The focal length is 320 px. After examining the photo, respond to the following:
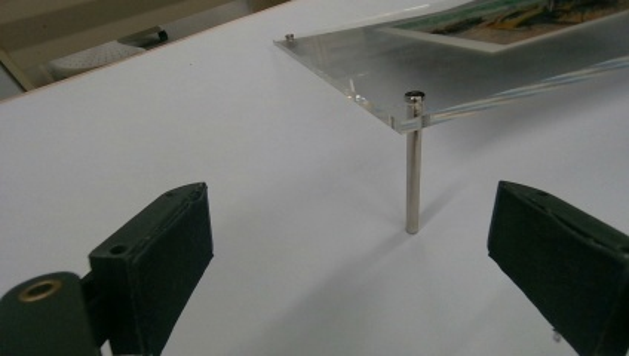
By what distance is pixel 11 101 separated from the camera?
0.305m

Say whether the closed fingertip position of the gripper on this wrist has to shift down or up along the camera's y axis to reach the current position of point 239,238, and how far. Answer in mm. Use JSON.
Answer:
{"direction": "down", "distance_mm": 24}

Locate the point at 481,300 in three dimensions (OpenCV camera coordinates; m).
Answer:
(0.072, 0.053, 0.138)

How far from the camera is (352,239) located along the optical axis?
164 millimetres

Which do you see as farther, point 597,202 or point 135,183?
point 135,183

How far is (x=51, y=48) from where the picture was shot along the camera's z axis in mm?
1066

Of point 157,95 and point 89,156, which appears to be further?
point 157,95

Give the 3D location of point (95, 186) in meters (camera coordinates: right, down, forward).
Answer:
(-0.144, 0.005, 0.211)

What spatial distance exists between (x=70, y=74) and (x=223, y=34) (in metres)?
1.550

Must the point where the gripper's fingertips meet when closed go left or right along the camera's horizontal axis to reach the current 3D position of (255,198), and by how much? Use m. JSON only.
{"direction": "left", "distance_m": 0.044}

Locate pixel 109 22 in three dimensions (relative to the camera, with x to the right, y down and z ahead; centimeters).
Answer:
(-72.8, -55.0, 112.9)

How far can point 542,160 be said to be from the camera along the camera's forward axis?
0.189m

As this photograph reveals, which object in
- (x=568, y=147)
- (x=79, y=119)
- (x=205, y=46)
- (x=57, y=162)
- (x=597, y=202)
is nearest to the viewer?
(x=597, y=202)

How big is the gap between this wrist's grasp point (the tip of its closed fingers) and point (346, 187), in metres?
0.076

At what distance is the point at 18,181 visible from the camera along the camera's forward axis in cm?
22.2

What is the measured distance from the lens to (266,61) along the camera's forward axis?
0.306m

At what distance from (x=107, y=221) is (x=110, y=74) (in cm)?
20.6

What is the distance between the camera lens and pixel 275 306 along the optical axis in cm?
14.5

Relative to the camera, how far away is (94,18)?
109.7 centimetres

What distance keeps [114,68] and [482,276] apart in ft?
1.227

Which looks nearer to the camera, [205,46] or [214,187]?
[214,187]

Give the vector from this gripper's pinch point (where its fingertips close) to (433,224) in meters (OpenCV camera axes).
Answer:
(0.052, 0.016, 0.052)

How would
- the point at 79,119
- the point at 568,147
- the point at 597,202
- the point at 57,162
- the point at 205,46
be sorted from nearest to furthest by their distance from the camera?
1. the point at 597,202
2. the point at 568,147
3. the point at 57,162
4. the point at 79,119
5. the point at 205,46

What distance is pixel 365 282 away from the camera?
0.148m

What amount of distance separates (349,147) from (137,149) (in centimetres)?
15.4

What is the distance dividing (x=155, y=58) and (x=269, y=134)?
198mm
